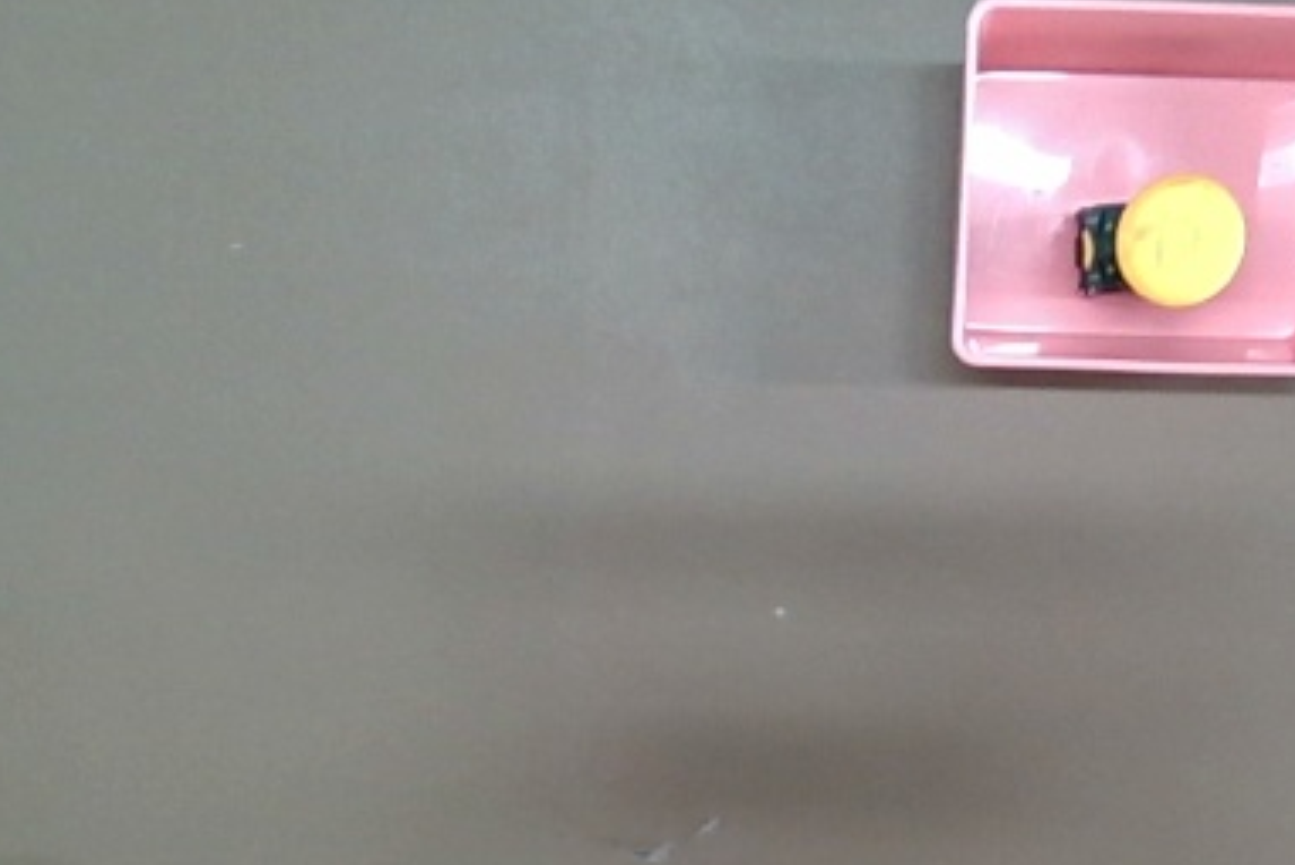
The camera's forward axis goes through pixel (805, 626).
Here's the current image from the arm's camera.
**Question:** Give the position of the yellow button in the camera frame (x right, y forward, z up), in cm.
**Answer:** (11.7, 40.3, 12.1)

